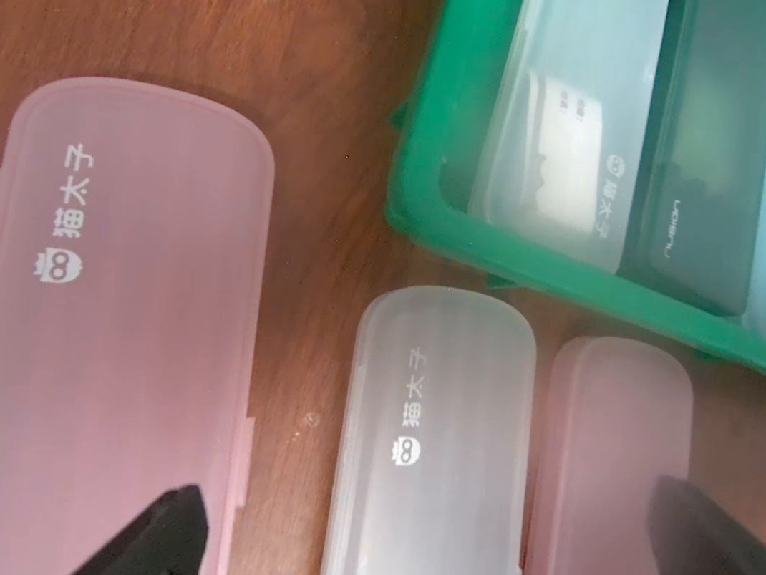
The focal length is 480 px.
The along-axis distance from the fingertips to the pink pencil case @ (x=96, y=402) works out to 4.0cm.
The horizontal offset in the image from the tool tip to the pink pencil case @ (x=96, y=402) is 9.7cm left.
